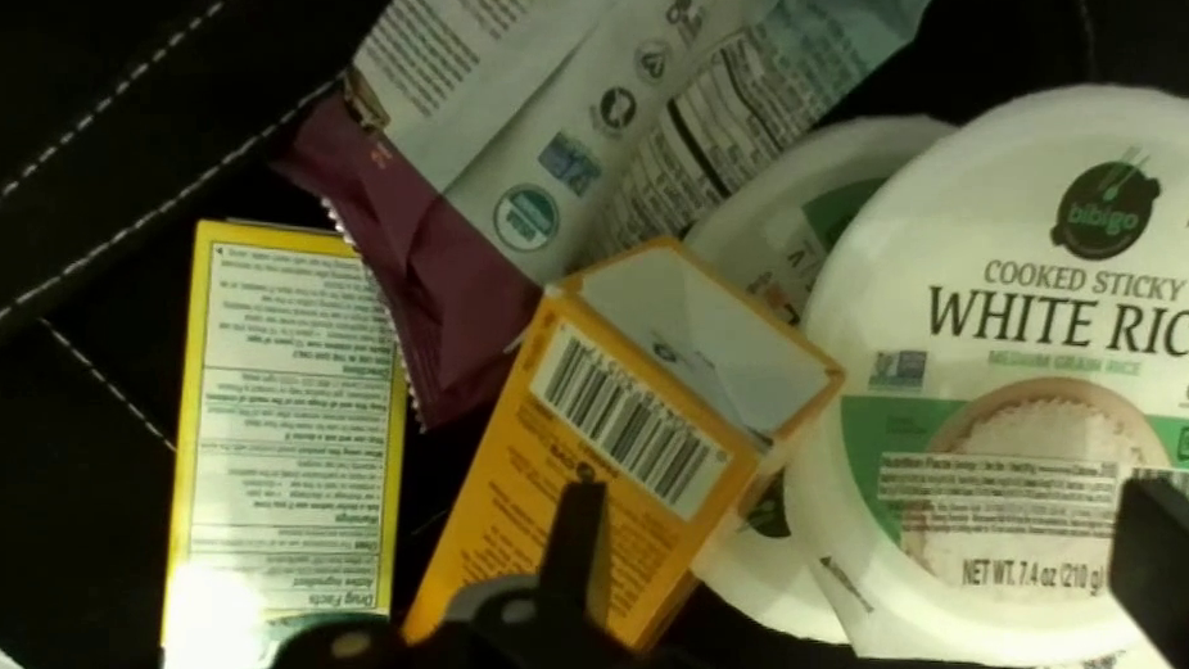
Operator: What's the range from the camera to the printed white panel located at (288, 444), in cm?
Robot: 21.0
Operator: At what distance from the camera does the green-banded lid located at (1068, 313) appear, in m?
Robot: 0.214
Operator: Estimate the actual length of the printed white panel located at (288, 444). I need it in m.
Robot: 0.080
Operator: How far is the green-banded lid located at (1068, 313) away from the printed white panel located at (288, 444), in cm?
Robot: 17.8
